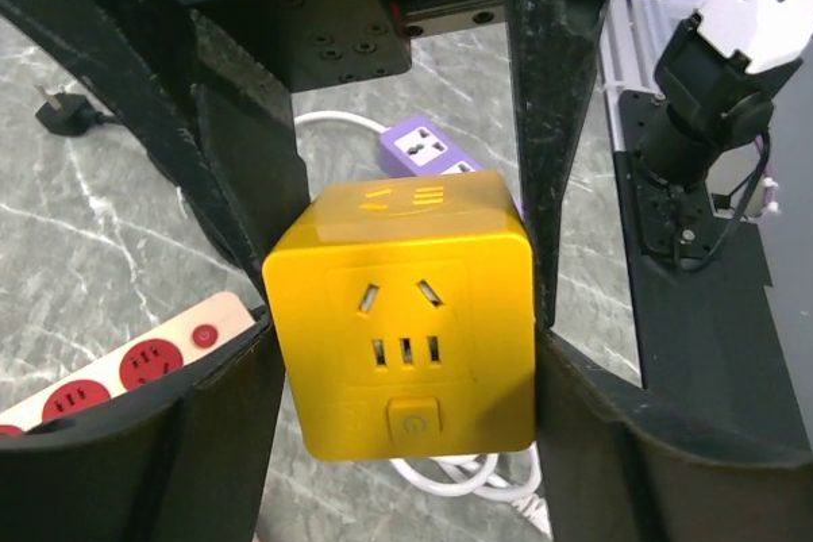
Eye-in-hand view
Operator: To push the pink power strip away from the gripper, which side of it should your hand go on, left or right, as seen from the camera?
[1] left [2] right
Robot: 2
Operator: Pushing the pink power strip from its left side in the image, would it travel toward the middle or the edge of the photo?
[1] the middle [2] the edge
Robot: 1
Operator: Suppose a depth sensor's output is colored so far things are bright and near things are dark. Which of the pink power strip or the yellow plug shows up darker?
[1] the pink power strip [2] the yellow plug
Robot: 2
